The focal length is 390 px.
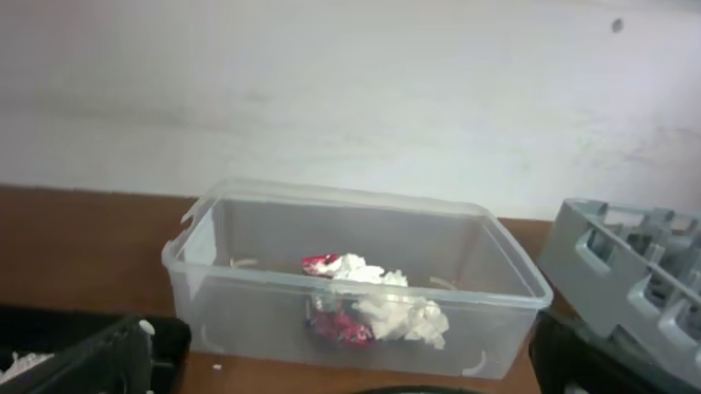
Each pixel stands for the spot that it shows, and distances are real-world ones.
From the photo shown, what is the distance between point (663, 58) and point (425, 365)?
2.042 ft

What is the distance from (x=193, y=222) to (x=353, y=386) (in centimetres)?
19.9

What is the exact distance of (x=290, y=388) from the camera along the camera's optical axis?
0.317 metres

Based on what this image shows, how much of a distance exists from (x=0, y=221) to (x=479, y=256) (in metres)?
0.594

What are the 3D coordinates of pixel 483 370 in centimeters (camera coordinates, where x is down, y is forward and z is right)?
(15.4, 34.7, 11.8)

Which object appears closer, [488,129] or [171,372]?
[171,372]

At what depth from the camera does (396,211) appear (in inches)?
18.29

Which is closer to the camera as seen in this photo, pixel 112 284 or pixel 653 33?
pixel 112 284

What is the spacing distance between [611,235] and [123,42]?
0.644m

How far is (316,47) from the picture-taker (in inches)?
21.16

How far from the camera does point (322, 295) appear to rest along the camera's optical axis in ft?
0.990

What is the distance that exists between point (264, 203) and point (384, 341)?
0.216 metres

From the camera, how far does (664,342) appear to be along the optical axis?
13.90 inches

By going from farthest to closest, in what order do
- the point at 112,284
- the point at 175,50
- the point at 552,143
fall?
the point at 552,143 → the point at 175,50 → the point at 112,284

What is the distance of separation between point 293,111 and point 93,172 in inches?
12.38

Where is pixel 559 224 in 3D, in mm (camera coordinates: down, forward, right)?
(37, 520, 276)

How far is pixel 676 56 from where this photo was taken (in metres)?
0.615

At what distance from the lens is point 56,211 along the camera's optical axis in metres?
0.522

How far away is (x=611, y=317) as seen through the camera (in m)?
0.412

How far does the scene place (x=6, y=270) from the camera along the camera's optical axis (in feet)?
1.317

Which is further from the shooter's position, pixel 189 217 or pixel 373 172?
pixel 373 172

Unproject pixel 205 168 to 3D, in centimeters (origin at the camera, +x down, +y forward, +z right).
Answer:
(-4.4, 58.9, -22.0)

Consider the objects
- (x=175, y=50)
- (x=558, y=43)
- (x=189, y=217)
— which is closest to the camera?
(x=189, y=217)
